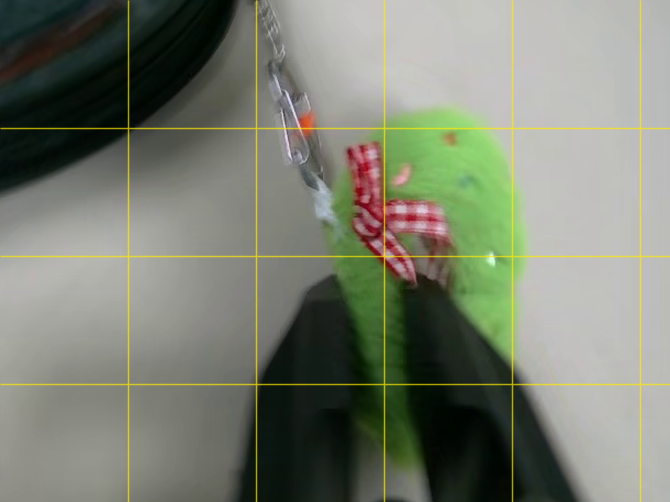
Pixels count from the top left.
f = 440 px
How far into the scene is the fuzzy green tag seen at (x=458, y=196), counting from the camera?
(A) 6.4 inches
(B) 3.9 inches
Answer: (B) 3.9 inches
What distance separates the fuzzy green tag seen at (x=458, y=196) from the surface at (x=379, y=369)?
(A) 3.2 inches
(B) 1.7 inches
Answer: (B) 1.7 inches
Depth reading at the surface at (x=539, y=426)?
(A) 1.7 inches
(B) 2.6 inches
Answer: (B) 2.6 inches
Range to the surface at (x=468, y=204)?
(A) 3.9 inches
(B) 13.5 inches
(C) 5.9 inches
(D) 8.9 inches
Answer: (A) 3.9 inches
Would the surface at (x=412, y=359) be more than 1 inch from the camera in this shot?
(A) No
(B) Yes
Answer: (B) Yes
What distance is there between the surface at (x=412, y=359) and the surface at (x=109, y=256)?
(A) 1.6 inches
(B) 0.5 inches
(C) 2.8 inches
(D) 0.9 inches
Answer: (C) 2.8 inches
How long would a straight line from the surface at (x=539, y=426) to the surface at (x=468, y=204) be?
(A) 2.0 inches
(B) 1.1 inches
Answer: (A) 2.0 inches
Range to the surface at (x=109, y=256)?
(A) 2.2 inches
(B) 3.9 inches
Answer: (B) 3.9 inches
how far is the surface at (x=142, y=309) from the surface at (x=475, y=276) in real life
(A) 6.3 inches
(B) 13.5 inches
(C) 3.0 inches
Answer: (C) 3.0 inches
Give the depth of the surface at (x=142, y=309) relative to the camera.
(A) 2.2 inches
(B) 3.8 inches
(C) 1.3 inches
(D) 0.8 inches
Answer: (B) 3.8 inches
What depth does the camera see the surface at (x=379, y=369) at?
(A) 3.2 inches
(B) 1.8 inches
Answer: (A) 3.2 inches
